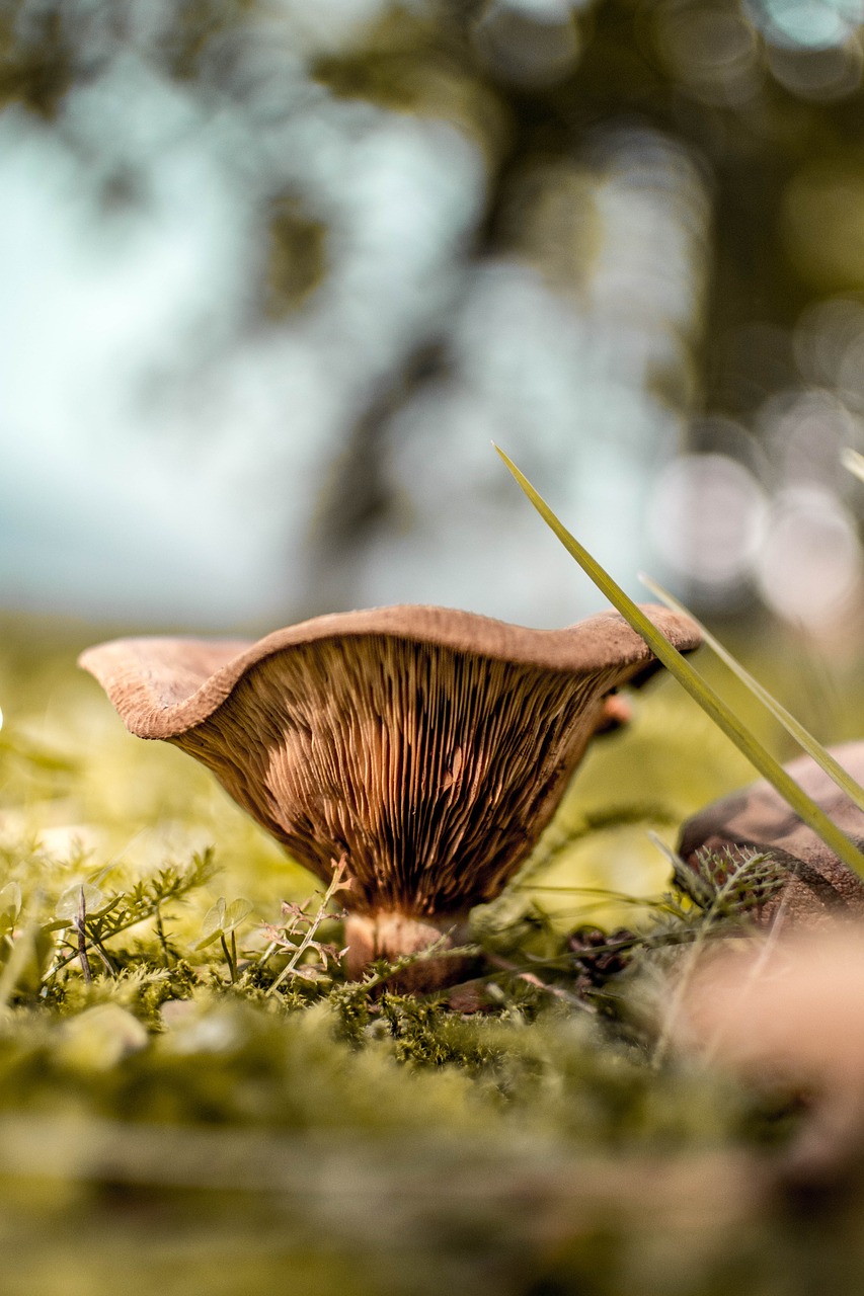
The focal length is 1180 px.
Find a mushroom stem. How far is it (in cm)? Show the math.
Location: (407, 941)
Opposite edges: (345, 938), (469, 957)
Apparent size = √((469 − 345)² + (957 − 938)²) = 125 px
Actual size ≈ 1.6 cm
Distance = focal length × actual size ÷ apparent size = 1180 × 1.6 ÷ 125 = 15.1 cm
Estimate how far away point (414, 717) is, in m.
0.132
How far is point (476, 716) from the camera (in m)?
0.133
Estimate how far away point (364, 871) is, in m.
0.147
